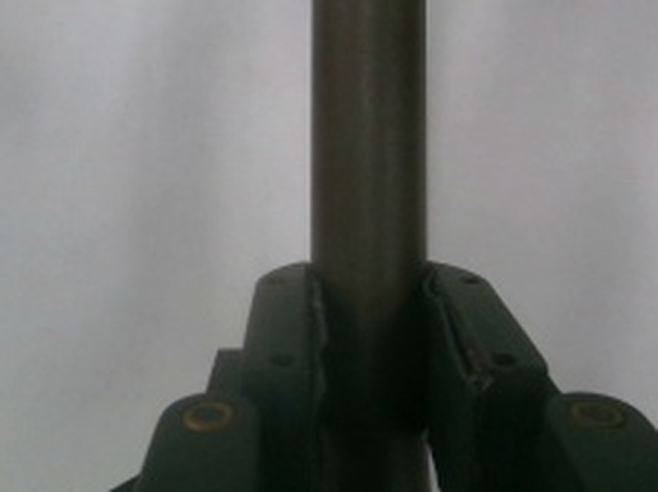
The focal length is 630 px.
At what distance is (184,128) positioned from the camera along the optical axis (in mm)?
164

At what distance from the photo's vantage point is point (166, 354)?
0.15 m

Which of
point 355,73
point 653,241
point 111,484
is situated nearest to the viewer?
point 355,73

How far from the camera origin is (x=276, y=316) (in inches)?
3.10

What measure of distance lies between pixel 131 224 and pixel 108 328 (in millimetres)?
27

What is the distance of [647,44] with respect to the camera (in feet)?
0.58

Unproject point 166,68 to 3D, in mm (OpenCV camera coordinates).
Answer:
(-43, -47, 166)

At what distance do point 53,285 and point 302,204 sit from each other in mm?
66

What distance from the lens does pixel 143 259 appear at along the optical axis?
15.8cm

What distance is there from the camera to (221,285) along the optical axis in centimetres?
15.9

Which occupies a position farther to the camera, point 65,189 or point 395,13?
point 65,189

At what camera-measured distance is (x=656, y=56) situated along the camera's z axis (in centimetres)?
17.7

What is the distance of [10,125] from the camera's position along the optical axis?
160 mm

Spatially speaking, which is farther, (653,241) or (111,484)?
(653,241)

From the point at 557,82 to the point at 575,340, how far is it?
69mm

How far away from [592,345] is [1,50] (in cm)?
17.2

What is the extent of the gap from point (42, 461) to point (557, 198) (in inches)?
5.81

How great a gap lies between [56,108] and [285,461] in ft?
0.43

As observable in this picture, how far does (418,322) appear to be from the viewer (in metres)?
0.09

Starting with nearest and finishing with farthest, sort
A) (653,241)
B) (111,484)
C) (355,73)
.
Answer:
(355,73)
(111,484)
(653,241)

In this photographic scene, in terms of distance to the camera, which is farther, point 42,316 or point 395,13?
point 42,316

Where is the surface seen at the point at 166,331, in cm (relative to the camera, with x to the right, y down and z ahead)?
(-4.1, 2.2, 15.6)

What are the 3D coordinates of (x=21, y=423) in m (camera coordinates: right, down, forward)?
(-0.076, 0.044, 0.149)
